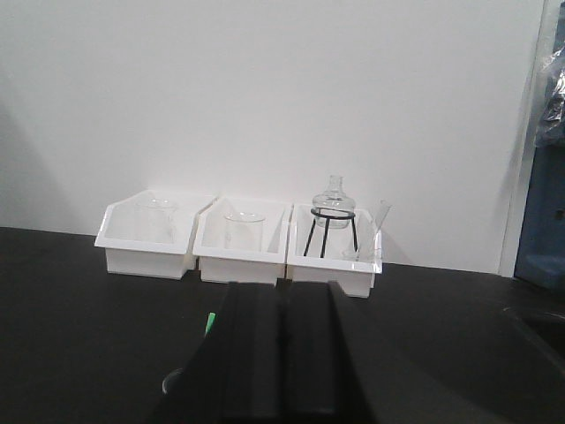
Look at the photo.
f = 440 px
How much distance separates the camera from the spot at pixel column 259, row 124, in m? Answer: ~0.909 m
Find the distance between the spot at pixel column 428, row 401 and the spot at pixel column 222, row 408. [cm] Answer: ~3.2 cm
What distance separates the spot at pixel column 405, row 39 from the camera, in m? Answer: ~0.868 m
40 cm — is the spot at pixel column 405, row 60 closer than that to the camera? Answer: no
